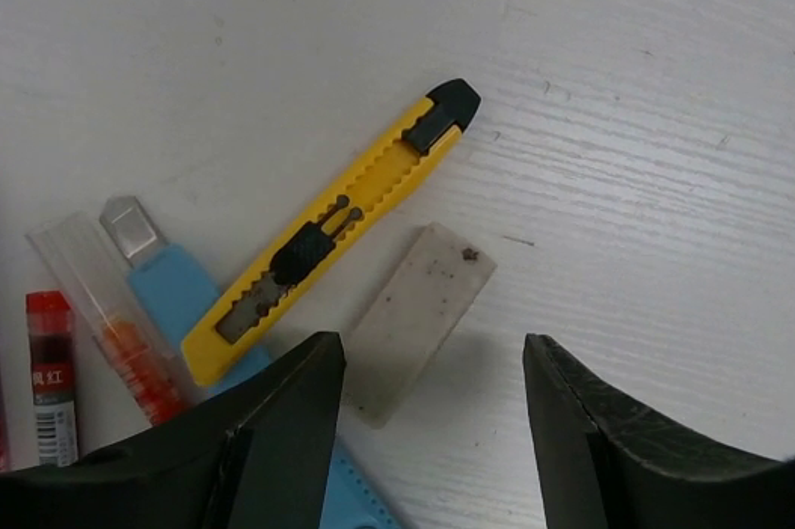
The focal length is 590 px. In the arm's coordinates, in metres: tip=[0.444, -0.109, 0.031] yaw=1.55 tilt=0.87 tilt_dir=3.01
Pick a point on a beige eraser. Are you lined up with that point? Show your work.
Beige eraser: pixel (417, 320)
Where the gripper would land if lowered vertically: (426, 338)
Error right in the image ≈ -0.003 m
Error up in the image ≈ 0.005 m
Image right, in the arm's axes = (cos(yaw), sin(yaw)) = (cos(1.55), sin(1.55)) = (0.021, 1.000)
Image up, in the arm's axes = (-sin(yaw), cos(yaw)) = (-1.000, 0.021)
Move = error right * image right + error up * image up = -0.003 * (0.021, 1.000) + 0.005 * (-1.000, 0.021) = (-0.005, -0.003) m
Goal = tip + move = (0.444, -0.109) + (-0.005, -0.003) = (0.439, -0.112) m
Distance to move = sqrt((-0.005)^2 + (-0.003)^2) = 0.006 m
Lined up (within 0.02 m)? 0.006 < 0.02, so yes
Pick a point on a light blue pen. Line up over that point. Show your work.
Light blue pen: pixel (347, 504)
Where the gripper would land if lowered vertically: (426, 338)
Error right in the image ≈ -0.022 m
Error up in the image ≈ -0.044 m
Image right, in the arm's axes = (cos(yaw), sin(yaw)) = (cos(1.55), sin(1.55)) = (0.021, 1.000)
Image up, in the arm's axes = (-sin(yaw), cos(yaw)) = (-1.000, 0.021)
Move = error right * image right + error up * image up = -0.022 * (0.021, 1.000) + (-0.044) * (-1.000, 0.021) = (0.044, -0.023) m
Goal = tip + move = (0.444, -0.109) + (0.044, -0.023) = (0.488, -0.132) m
Distance to move = sqrt(0.044^2 + (-0.023)^2) = 0.050 m
Lined up already (within 0.02 m)? 0.050 >= 0.02, so no
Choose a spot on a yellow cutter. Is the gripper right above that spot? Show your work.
Yellow cutter: pixel (337, 228)
Where the gripper would land if lowered vertically: (426, 338)
Error right in the image ≈ -0.024 m
Error up in the image ≈ 0.031 m
Image right, in the arm's axes = (cos(yaw), sin(yaw)) = (cos(1.55), sin(1.55)) = (0.021, 1.000)
Image up, in the arm's axes = (-sin(yaw), cos(yaw)) = (-1.000, 0.021)
Move = error right * image right + error up * image up = -0.024 * (0.021, 1.000) + 0.031 * (-1.000, 0.021) = (-0.032, -0.023) m
Goal = tip + move = (0.444, -0.109) + (-0.032, -0.023) = (0.412, -0.132) m
Distance to move = sqrt((-0.032)^2 + (-0.023)^2) = 0.039 m
Lined up (within 0.02 m)? 0.039 >= 0.02, so no
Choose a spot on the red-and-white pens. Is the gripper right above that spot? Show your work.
Red-and-white pens: pixel (42, 380)
Where the gripper would land if lowered vertically: (426, 338)
Error right in the image ≈ -0.099 m
Error up in the image ≈ -0.008 m
Image right, in the arm's axes = (cos(yaw), sin(yaw)) = (cos(1.55), sin(1.55)) = (0.021, 1.000)
Image up, in the arm's axes = (-sin(yaw), cos(yaw)) = (-1.000, 0.021)
Move = error right * image right + error up * image up = -0.099 * (0.021, 1.000) + (-0.008) * (-1.000, 0.021) = (0.006, -0.099) m
Goal = tip + move = (0.444, -0.109) + (0.006, -0.099) = (0.450, -0.208) m
Distance to move = sqrt(0.006^2 + (-0.099)^2) = 0.099 m
Lined up (within 0.02 m)? 0.099 >= 0.02, so no
